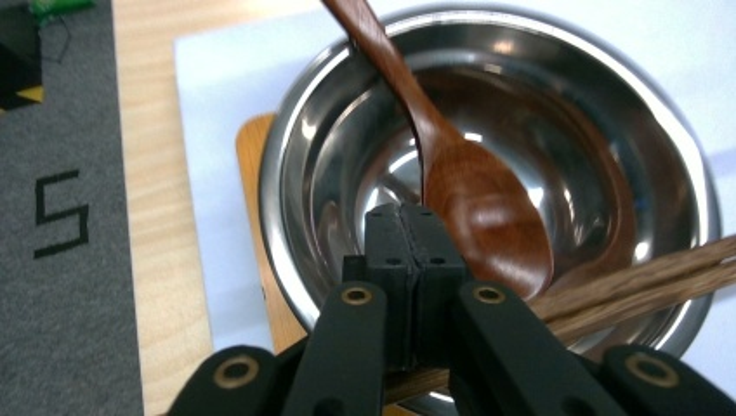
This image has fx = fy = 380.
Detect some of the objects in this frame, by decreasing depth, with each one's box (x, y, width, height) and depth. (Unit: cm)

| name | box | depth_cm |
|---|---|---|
| white paper sheet | [175, 0, 561, 397] | 18.7 |
| wooden cutting board | [236, 114, 177, 302] | 14.3 |
| stainless steel bowl | [260, 9, 460, 350] | 14.0 |
| brown wooden spoon | [323, 0, 231, 298] | 13.6 |
| wooden chopstick | [385, 236, 351, 166] | 9.5 |

